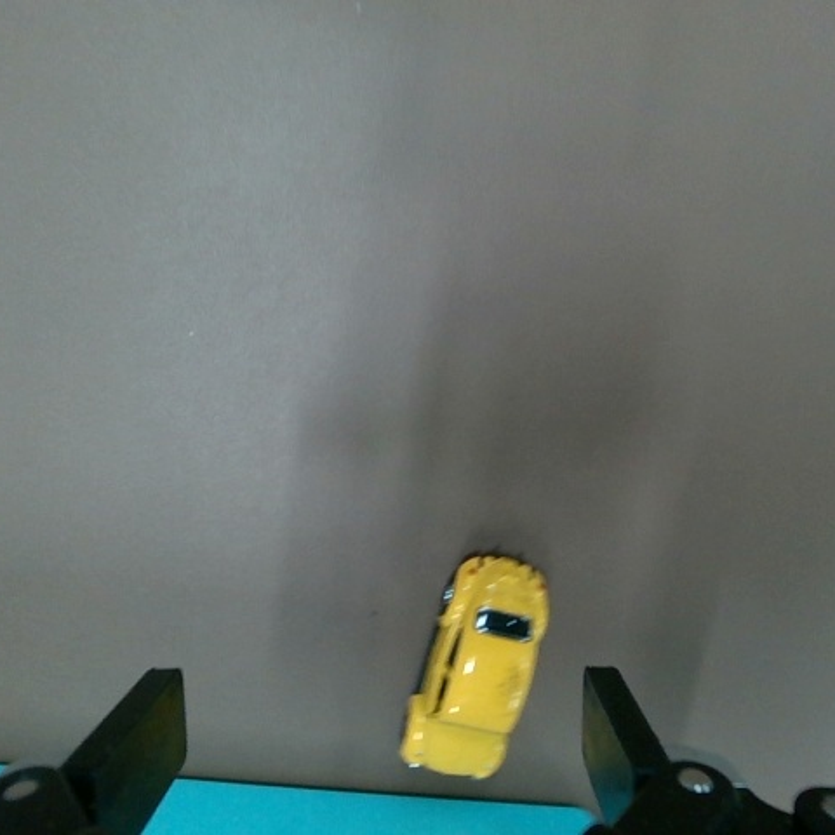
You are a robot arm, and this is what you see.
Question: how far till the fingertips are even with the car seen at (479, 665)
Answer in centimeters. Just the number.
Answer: 9.6

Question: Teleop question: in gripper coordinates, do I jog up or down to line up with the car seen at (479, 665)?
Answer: down

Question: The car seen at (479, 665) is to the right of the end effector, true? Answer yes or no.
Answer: Yes

